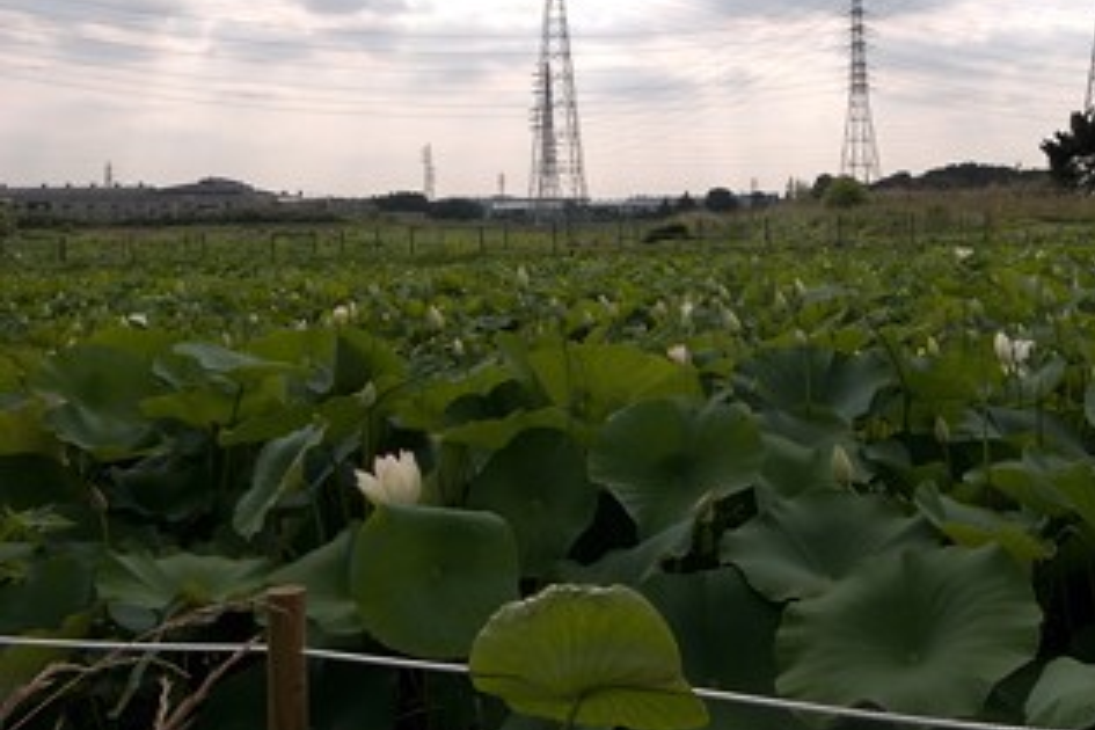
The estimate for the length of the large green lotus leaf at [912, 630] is forty-eight centimetres.
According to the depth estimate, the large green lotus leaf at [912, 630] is three hundred seventy-nine centimetres from the camera.
